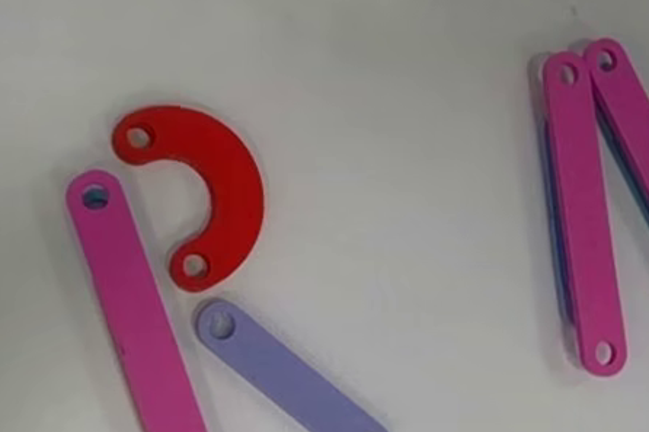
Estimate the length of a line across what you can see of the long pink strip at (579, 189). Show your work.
Actual size ≈ 13.1 cm
Endpoints: (562, 54), (603, 376)
Apparent size = √((603 − 562)² + (376 − 54)²) = 325 px
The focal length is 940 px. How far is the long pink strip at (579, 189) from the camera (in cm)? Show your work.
Depth = focal length × actual size / apparent size = 940 × 13.1 / 325 = 37.9 cm
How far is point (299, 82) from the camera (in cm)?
36.0
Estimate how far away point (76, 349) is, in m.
0.329
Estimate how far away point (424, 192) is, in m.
0.368
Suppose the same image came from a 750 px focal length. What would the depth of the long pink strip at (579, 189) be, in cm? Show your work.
Depth = focal length × actual size / apparent size = 750 × 13.1 / 325 = 30.2 cm
